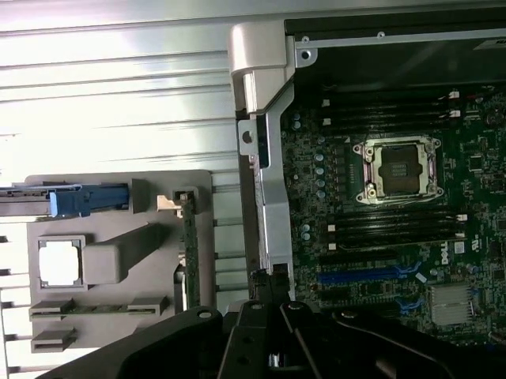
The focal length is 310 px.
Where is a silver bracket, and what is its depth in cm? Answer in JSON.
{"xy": [247, 126], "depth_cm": 21.6}
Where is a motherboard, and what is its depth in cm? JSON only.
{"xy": [396, 173], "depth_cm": 35.0}
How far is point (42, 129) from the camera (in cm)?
36.7
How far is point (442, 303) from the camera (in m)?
0.353
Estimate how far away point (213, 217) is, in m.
0.372
